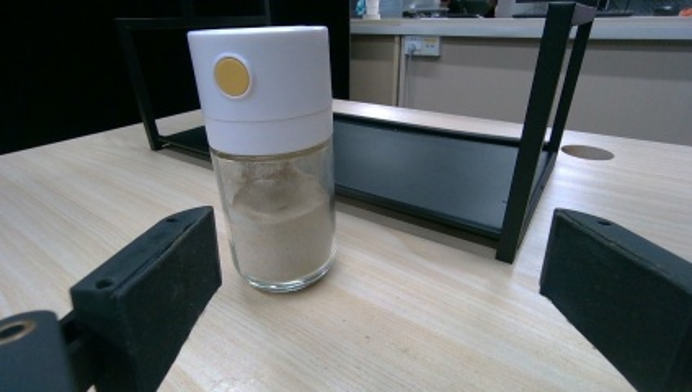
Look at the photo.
whether the spot at (x=325, y=332) is farther from the viewer than the spot at (x=663, y=239)
=> No.
